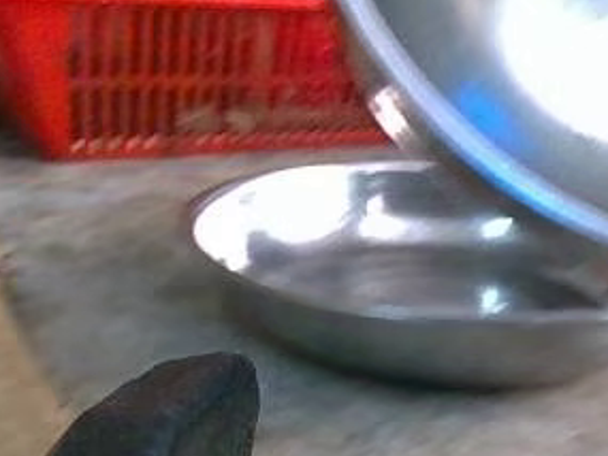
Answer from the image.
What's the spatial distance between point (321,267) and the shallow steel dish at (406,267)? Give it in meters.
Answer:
0.031
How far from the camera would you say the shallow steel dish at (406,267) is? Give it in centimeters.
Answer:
30.9
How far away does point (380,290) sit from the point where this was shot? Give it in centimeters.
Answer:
28.7
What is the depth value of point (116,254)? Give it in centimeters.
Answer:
31.8
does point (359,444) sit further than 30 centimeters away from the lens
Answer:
no
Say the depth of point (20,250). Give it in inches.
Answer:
12.6
